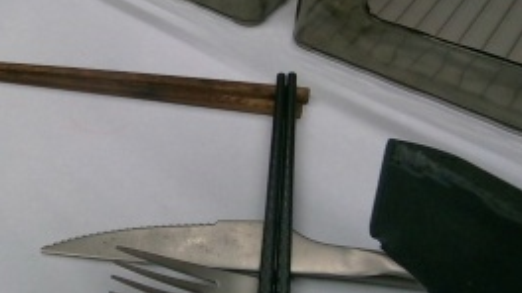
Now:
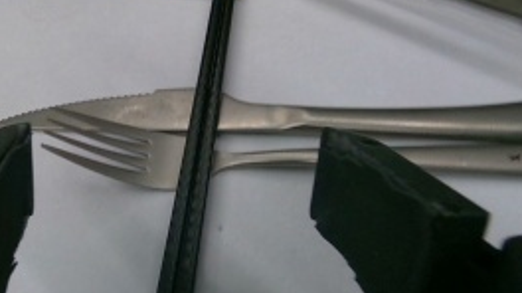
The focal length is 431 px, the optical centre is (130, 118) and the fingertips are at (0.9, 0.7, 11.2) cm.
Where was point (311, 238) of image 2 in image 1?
out of view
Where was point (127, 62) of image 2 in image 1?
[186, 186]
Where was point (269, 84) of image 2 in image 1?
[340, 220]
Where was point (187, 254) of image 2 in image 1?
out of view
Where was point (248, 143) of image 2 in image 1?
[325, 291]
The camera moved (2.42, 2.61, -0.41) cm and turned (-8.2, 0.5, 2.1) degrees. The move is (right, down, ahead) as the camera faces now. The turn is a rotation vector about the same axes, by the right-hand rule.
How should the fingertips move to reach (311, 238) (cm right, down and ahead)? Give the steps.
Match in image 1: out of view, so can't triangulate
Estimated depth ≈ 13.9 cm
Right of the camera = (x − centre x) × depth ÷ focal length = (311 − 130) × 13.9 ÷ 431 = 5.8 cm
Down from the camera = (y − centre y) × depth ÷ focal length = (238 − 118) × 13.9 ÷ 431 = 3.9 cm
From the fingertips = (right, down, depth) − fingertips = (5.8, 3.9, 13.9) − (0.9, 0.7, 11.2) = (4.9, 3.2, 2.7) cm
Between the fingers? no
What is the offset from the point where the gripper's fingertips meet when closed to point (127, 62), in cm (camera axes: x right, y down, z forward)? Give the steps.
Match in image 1: (186, 186)
Lens distortion: small
Without the rotation = (186, 186) rotated by (8.2, -0.5, -2.1) degrees = (183, 122)
Shift in y = 122 − 62 = 60 px
Pixels from centre = 122 − 118 = 4 px
Depth = (focal length × move down − pixels from centre × move ahead) ÷ shift = (431 × 2.61 − 4 × (-0.41)) ÷ 60 = (1124.91 − (-1.64)) ÷ 60 = 1126.55 ÷ 60 = 18.8 cm
Right of the camera = (x − centre x) × depth ÷ focal length = (127 − 130) × 18.8 ÷ 431 = -0.1 cm
Down from the camera = (y − centre y) × depth ÷ focal length = (62 − 118) × 18.8 ÷ 431 = -2.4 cm
From the fingertips = (right, down, depth) − fingertips = (-0.1, -2.4, 18.8) − (0.9, 0.7, 11.2) = (-1.0, -3.1, 7.6) cm
Between the fingers? no
